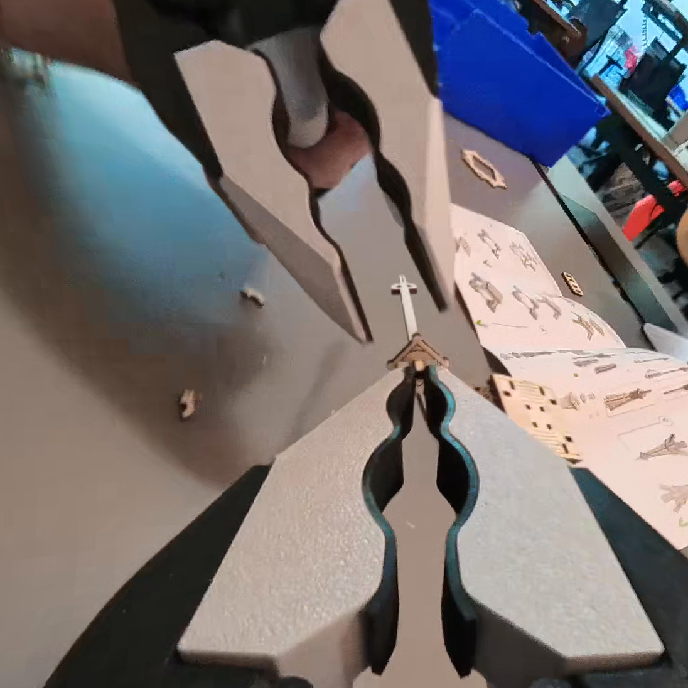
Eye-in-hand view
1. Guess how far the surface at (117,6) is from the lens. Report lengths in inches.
Seen from the camera, the surface at (117,6) lies at a depth of 7.2 in.
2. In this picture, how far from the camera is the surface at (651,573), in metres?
From the viewpoint of this photo, the surface at (651,573) is 0.063 m away.
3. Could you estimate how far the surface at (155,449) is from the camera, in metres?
The depth of the surface at (155,449) is 0.187 m.
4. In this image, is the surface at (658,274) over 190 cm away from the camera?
Yes
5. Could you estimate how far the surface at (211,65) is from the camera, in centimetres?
The distance from the camera to the surface at (211,65) is 17.5 cm.
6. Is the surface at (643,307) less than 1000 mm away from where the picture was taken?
Yes
